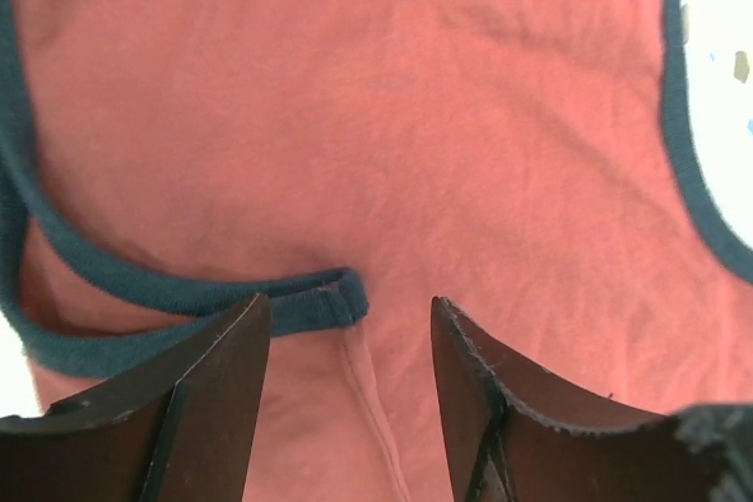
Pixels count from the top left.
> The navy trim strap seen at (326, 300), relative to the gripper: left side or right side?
left
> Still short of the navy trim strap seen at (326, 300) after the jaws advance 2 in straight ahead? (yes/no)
no
